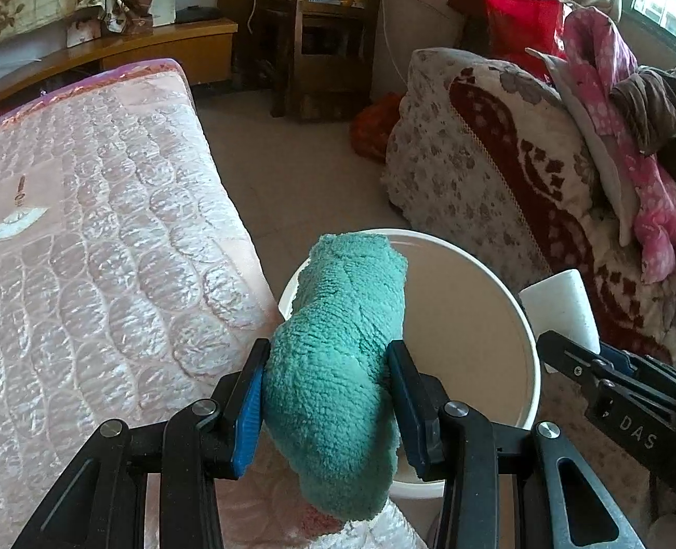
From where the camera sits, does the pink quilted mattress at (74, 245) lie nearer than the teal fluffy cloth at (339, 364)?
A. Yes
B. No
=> B
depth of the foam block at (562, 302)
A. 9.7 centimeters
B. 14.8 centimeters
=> B
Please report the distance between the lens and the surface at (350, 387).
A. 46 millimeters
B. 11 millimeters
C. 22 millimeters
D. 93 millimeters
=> D
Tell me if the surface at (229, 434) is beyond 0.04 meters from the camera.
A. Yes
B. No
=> A
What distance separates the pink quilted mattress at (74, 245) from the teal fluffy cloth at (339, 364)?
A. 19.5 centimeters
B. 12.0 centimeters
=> A
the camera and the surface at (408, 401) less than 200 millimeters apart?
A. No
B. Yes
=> B
